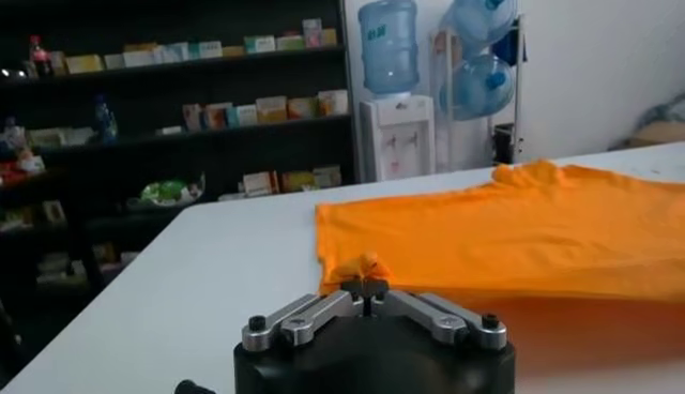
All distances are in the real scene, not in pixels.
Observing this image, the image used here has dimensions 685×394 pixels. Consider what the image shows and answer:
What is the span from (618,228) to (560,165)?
296mm

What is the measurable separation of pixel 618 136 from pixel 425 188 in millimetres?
2107

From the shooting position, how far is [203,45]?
1.592 m

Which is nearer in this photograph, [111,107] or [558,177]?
[558,177]

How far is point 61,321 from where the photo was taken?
1733 millimetres

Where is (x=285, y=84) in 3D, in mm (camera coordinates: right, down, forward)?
(-300, -617, 1836)

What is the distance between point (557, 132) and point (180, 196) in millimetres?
2104

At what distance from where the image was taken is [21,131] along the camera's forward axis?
147.6cm

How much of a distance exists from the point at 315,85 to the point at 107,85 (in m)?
1.047

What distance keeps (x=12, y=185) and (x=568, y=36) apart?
2.644m

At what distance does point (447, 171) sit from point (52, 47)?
212.1 cm

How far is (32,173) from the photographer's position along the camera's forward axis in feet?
4.680

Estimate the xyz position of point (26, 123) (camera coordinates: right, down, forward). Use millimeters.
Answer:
(-1624, -404, 1794)

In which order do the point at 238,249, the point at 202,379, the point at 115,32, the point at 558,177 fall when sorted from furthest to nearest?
1. the point at 115,32
2. the point at 558,177
3. the point at 238,249
4. the point at 202,379

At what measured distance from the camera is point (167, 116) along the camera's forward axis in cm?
184.0

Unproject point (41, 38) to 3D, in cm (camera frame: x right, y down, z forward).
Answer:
(-144.6, -78.8, 167.9)

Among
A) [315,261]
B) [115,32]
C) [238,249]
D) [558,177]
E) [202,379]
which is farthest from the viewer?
[115,32]

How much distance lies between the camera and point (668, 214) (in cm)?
45.0

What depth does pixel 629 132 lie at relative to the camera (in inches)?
82.44

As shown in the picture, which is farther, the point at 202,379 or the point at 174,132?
the point at 174,132

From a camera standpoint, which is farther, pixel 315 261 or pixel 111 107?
pixel 111 107

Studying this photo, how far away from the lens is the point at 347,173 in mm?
1971

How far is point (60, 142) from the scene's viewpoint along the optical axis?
5.593 feet
